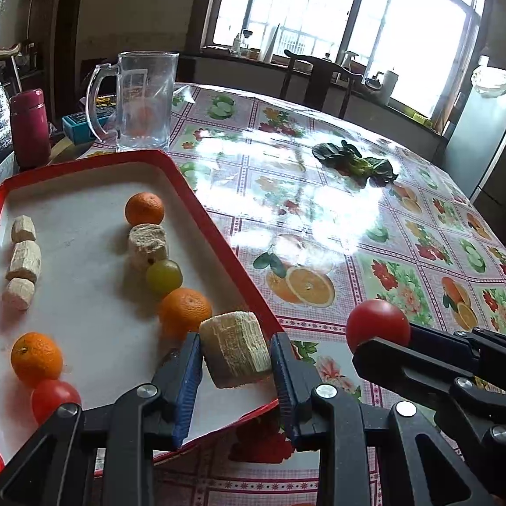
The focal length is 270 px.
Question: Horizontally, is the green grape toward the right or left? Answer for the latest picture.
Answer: left

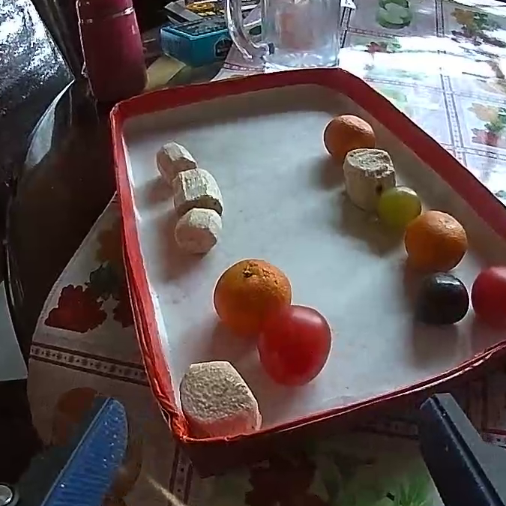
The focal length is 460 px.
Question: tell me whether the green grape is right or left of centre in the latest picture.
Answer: right

